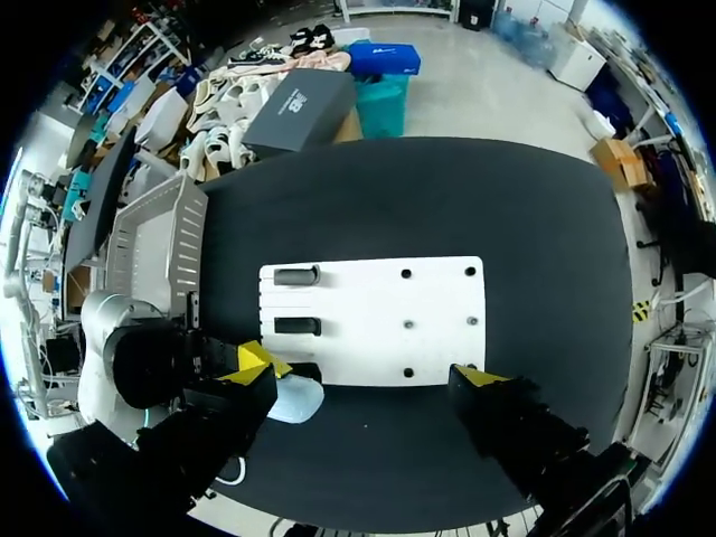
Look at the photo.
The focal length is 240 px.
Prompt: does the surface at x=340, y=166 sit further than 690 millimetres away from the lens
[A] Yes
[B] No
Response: B

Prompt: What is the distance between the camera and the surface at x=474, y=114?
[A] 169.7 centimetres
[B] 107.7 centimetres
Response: B

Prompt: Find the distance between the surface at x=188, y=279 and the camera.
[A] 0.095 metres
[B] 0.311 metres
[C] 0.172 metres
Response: B

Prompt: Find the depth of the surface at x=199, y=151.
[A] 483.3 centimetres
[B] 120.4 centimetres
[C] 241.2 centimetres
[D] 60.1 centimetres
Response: D

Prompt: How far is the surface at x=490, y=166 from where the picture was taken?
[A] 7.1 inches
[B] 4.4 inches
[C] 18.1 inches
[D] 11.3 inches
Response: D

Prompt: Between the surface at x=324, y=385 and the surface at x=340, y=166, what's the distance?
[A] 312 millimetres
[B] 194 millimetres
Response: A

